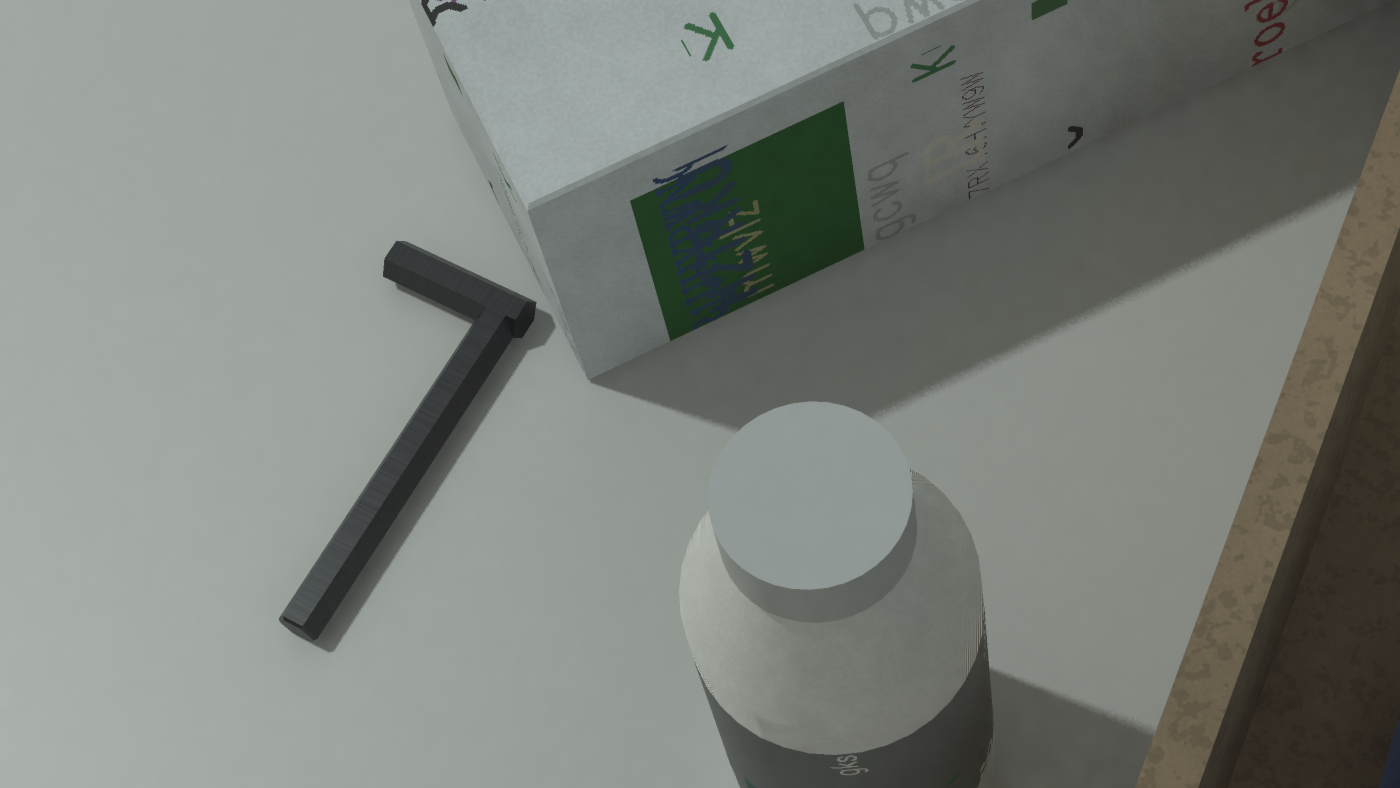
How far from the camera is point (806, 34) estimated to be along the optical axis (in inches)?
19.49

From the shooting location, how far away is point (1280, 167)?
55.0 cm

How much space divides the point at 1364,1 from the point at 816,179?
0.124 metres

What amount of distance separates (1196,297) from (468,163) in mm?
151

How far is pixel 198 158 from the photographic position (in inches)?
22.92

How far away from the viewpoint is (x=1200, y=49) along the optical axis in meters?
0.545

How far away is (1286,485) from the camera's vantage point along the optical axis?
17.30 inches

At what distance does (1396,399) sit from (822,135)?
120mm

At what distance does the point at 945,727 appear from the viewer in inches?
17.46

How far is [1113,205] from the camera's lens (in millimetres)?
551

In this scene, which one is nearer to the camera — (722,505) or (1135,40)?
(722,505)

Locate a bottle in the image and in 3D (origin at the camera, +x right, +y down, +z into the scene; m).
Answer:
[837, 611], at (0.020, 0.032, 0.405)

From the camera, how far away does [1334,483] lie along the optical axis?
512 mm

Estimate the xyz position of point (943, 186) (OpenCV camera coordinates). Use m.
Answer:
(0.048, -0.041, 0.545)

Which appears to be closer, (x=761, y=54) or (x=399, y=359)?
(x=761, y=54)

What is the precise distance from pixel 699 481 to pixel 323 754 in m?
0.088

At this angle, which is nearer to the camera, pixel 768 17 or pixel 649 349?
pixel 768 17

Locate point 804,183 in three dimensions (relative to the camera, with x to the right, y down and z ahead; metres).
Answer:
(0.020, -0.040, 0.521)
